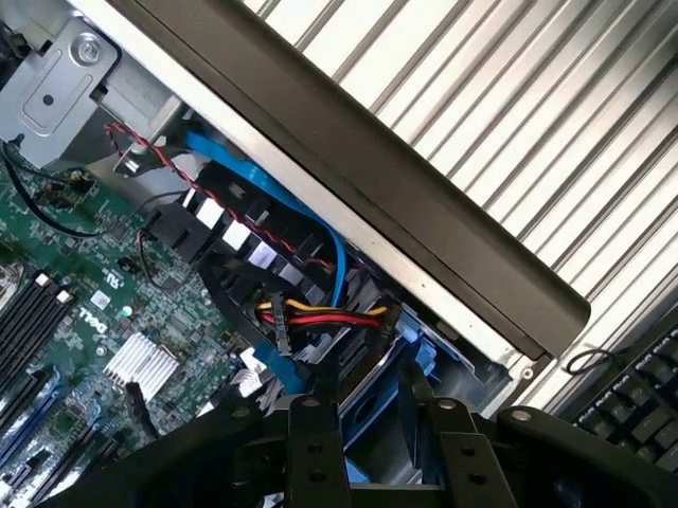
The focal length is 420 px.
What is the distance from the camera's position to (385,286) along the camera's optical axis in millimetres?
213

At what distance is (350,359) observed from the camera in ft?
0.67

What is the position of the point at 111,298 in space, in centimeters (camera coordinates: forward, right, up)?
(33.9, -18.6, -3.3)

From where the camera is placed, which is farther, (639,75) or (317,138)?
(639,75)

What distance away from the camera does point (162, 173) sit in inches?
13.32

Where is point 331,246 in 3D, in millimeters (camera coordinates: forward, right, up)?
(246, -4, 7)

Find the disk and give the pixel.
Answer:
[370,387]

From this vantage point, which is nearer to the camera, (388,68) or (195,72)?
(195,72)

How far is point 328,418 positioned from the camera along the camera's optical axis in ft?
0.33

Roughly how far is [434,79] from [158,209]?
242 millimetres

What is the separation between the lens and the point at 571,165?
0.35 meters

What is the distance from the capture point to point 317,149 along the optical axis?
0.17 meters

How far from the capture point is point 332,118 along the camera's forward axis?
0.17 m

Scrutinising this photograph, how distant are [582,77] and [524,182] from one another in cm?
9.7

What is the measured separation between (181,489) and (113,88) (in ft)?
0.79

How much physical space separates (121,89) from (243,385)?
0.663 feet

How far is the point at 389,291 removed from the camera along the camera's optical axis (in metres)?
0.21

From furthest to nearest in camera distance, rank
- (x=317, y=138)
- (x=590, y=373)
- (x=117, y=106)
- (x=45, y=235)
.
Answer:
(x=590, y=373) → (x=45, y=235) → (x=117, y=106) → (x=317, y=138)
